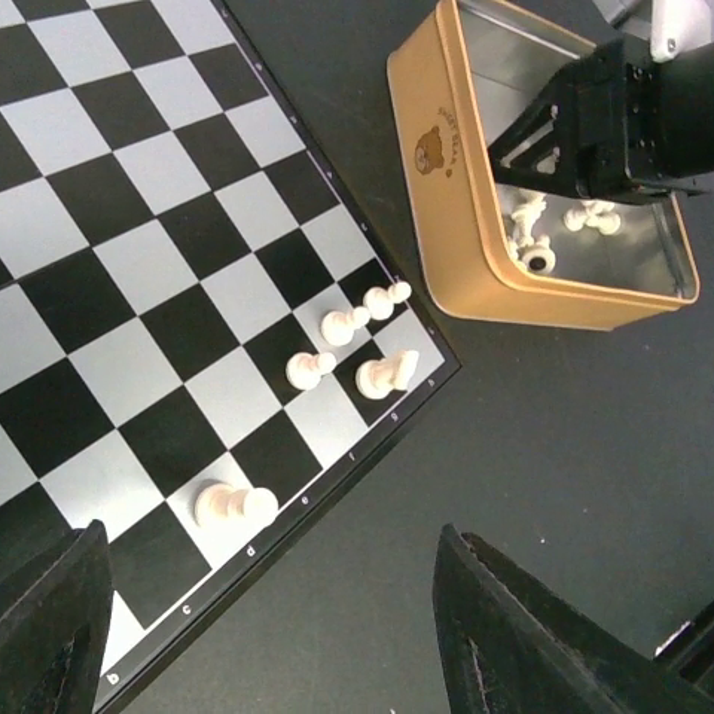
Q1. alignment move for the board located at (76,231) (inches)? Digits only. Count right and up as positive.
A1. -3.1, 0.8

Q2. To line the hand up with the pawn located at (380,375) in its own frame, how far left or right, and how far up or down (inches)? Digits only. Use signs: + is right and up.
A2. 1.8, -1.8

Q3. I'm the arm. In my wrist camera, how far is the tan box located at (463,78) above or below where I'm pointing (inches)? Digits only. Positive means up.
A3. 2.9

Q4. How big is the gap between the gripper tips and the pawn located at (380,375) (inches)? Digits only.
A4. 6.7

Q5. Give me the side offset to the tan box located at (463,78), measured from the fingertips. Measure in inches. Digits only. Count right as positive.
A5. 3.8

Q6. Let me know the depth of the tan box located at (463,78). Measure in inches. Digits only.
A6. 12.1

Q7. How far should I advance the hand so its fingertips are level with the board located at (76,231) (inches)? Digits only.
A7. 5.9

